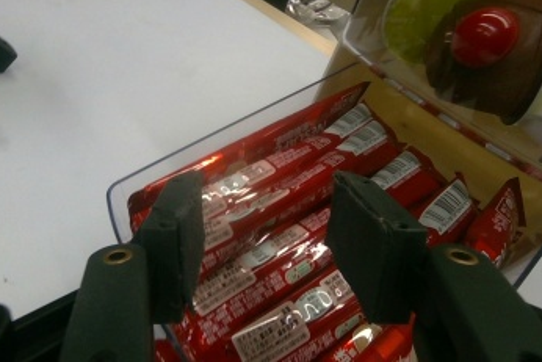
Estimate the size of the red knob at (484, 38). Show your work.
Actual size ~ 1.7 cm
Edge pixels: (484, 8), (484, 66)
Size in the image = 66 - 8 = 58 px
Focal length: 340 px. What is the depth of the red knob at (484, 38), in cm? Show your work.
Depth = focal length * actual size / size in the image = 340 * 1.7 / 58 = 10.0 cm
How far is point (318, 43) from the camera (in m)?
0.43
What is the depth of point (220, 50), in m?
0.36
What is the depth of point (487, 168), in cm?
15.7
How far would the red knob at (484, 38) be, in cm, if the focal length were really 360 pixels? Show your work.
Depth = focal length * actual size / size in the image = 360 * 1.7 / 58 = 10.6 cm
